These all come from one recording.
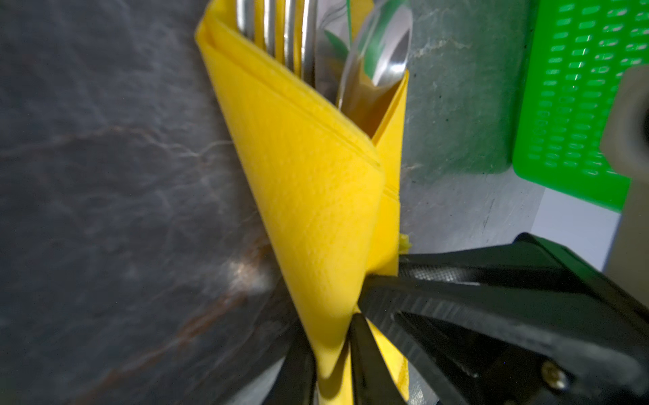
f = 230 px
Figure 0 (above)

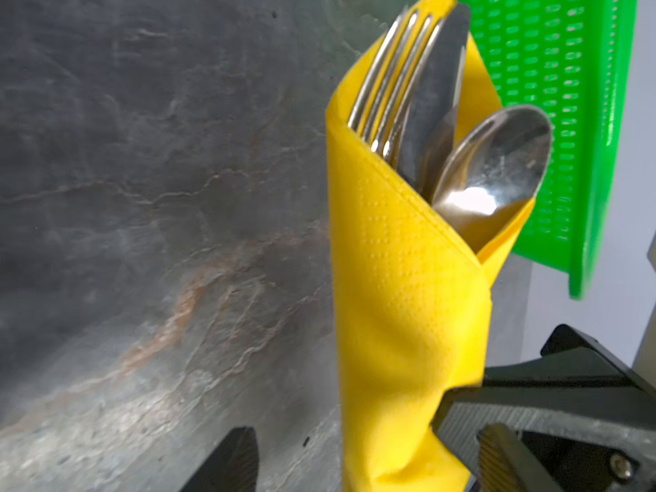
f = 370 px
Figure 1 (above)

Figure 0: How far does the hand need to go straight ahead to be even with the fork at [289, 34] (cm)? 1.1
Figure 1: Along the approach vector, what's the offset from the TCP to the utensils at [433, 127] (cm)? 4.0
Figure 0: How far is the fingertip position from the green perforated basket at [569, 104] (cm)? 22.5
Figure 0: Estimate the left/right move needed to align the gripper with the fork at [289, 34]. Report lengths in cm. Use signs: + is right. -0.9
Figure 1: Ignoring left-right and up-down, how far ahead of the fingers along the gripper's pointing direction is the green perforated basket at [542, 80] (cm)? 19.2
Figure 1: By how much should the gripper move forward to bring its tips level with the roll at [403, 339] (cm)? 1.6
